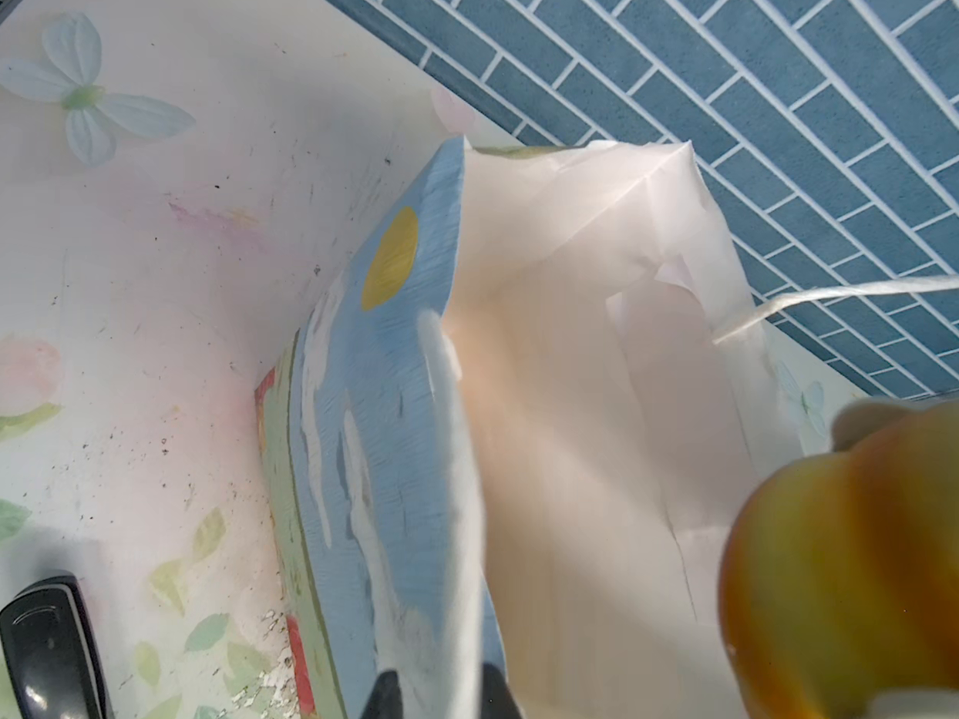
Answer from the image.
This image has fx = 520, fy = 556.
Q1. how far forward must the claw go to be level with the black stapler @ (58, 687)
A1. About 0.104m.

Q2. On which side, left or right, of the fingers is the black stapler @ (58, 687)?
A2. Easy: left.

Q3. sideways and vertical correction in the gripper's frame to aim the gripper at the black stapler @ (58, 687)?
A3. Go 0.178m left and 0.141m down.

